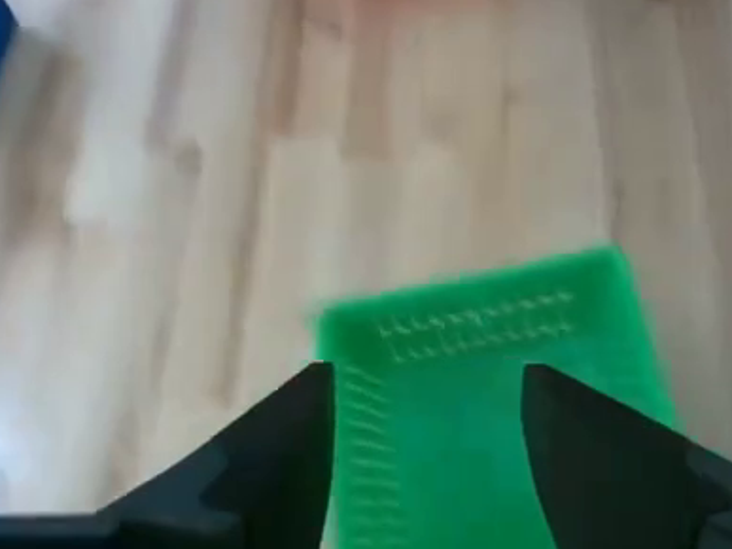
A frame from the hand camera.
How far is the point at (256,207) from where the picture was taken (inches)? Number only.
12.6
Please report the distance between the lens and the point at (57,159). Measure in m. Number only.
0.375
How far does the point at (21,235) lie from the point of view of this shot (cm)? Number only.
36.2
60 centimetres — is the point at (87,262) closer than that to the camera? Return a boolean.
true
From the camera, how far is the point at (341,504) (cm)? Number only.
22.2
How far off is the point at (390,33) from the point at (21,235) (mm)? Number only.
244
